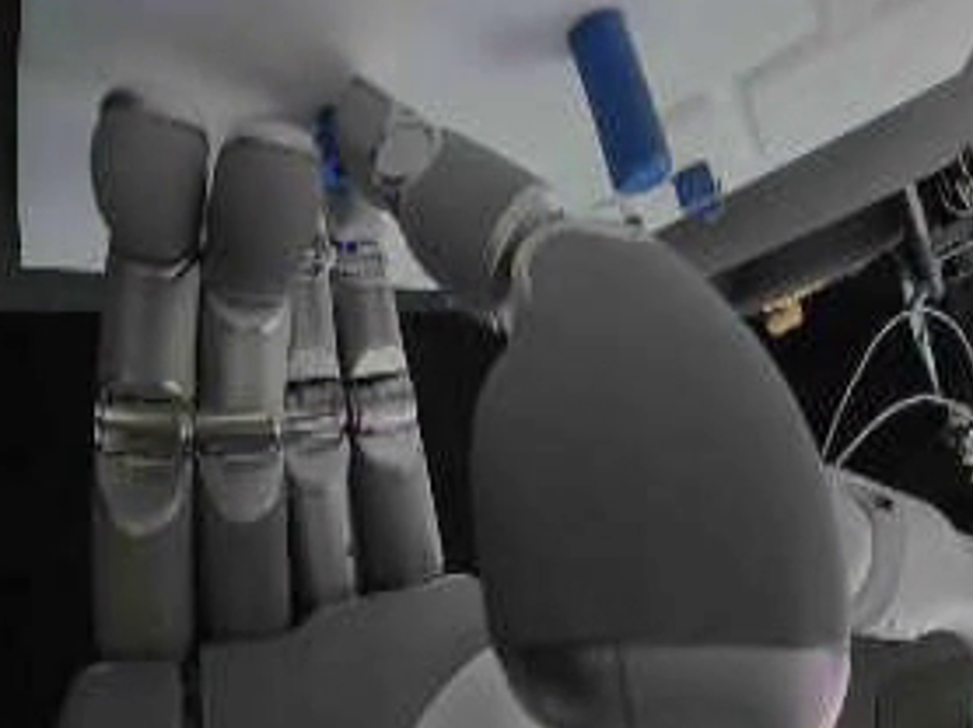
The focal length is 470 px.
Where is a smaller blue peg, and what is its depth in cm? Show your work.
Position in the image: (617, 99)
Endpoints: (591, 11), (648, 191)
Span in the image = √((648 − 591)² + (191 − 11)²) = 189 px
True span ≈ 4.1 cm
Depth = focal length × true span ÷ span in the image = 470 × 4.1 ÷ 189 = 10.2 cm
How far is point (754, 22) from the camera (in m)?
0.135
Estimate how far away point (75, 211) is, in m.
0.130
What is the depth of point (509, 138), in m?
0.166
